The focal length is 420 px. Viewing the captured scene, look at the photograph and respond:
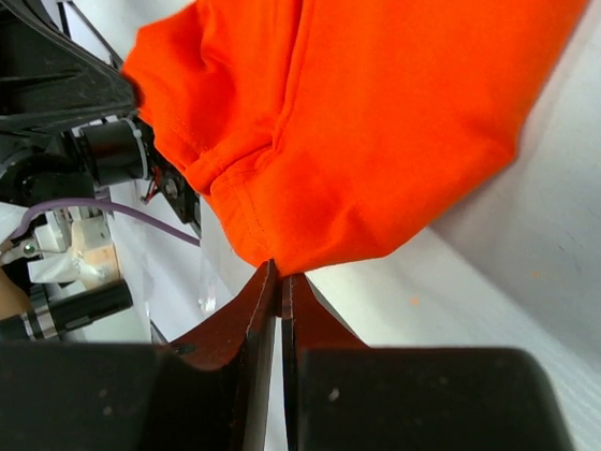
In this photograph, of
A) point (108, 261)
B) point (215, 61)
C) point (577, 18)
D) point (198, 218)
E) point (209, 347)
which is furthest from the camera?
point (108, 261)

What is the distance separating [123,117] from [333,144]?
13.98 inches

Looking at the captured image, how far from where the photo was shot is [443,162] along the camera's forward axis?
14.0 centimetres

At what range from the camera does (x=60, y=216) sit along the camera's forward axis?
48.71 inches

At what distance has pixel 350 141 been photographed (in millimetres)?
170

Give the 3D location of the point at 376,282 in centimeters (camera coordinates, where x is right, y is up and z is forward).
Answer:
(3.7, -2.8, 20.5)

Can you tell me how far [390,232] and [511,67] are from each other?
0.06 m

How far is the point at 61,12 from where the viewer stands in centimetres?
59.8

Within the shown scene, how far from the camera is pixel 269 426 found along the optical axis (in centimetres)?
7.8

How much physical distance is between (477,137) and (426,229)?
0.05 meters

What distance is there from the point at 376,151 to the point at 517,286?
6.9cm

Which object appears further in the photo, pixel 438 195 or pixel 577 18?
pixel 438 195

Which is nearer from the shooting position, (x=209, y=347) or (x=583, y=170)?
(x=209, y=347)

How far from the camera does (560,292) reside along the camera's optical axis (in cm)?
13.1

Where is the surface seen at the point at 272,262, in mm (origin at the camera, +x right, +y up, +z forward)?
(-9, -12, 139)

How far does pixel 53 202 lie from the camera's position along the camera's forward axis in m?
0.38

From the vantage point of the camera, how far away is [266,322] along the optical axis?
0.09m

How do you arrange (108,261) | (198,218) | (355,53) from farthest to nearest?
(108,261), (198,218), (355,53)

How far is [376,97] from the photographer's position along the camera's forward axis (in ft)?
0.51

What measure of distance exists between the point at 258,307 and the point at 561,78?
10.2cm

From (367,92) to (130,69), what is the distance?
0.501 feet

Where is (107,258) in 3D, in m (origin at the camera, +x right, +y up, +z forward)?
(-0.412, -0.070, 0.894)

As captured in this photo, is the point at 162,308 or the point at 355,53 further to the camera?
the point at 162,308
